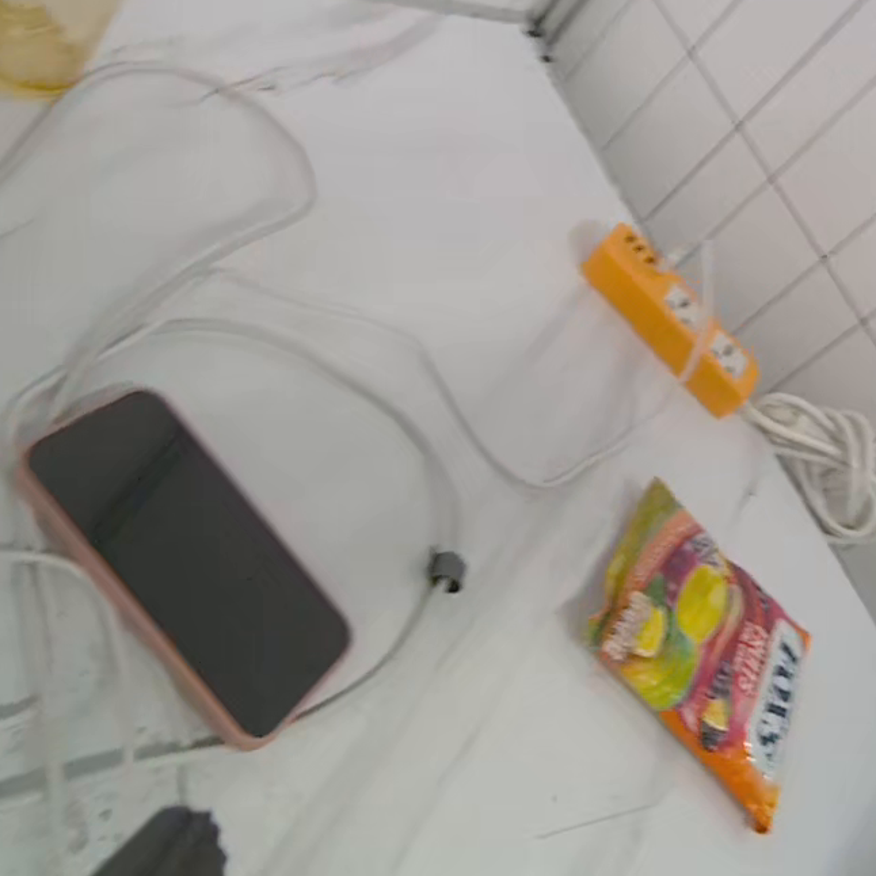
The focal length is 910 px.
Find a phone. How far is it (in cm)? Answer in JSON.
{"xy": [138, 505], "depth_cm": 37.9}
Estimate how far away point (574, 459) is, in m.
0.58
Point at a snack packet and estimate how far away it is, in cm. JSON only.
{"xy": [690, 629], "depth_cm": 52.4}
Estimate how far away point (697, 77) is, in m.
0.79
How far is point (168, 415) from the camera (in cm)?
40.6
